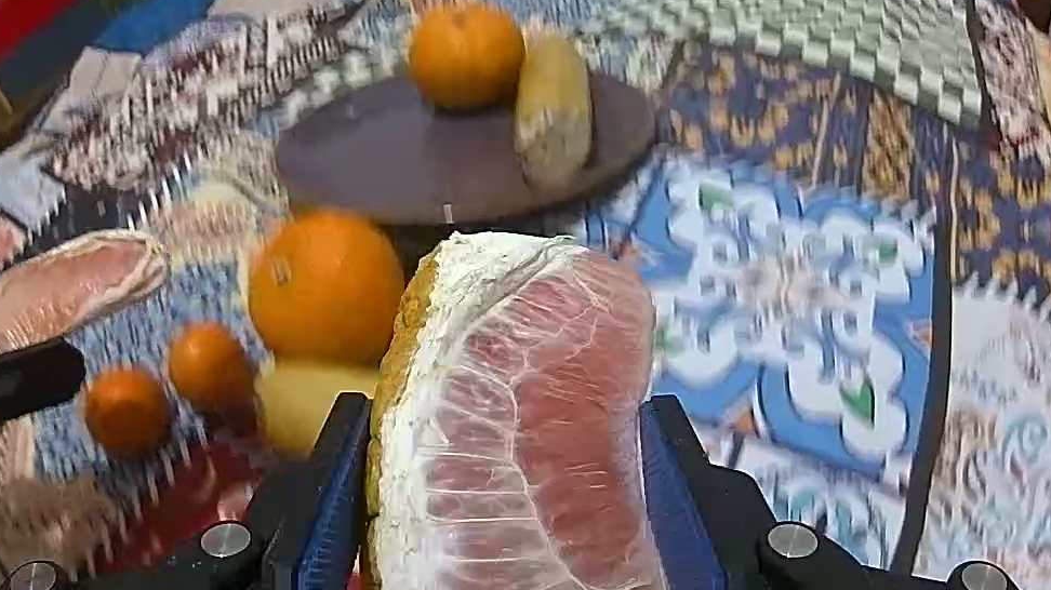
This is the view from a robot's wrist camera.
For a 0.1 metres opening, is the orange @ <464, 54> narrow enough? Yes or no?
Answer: yes
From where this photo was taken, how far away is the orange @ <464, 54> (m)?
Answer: 0.353 metres
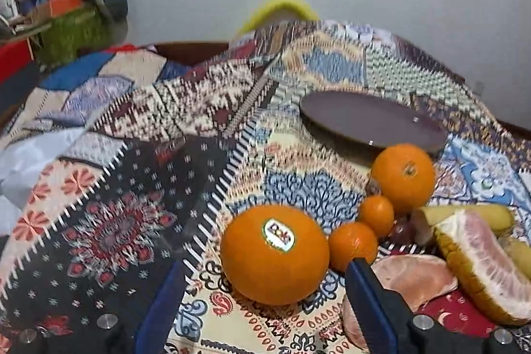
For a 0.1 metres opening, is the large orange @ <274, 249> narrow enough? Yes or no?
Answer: yes
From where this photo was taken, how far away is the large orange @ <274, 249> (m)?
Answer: 0.150 metres
